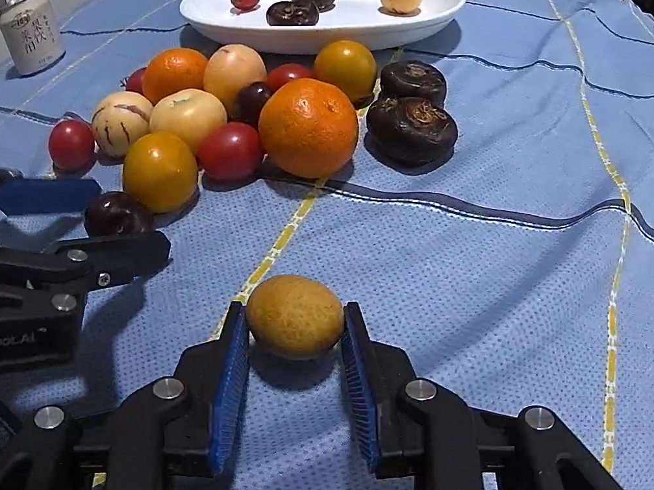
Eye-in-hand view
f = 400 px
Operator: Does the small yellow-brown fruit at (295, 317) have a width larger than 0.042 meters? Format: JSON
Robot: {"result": false}
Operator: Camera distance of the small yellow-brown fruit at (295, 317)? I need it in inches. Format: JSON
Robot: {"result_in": 4.3}
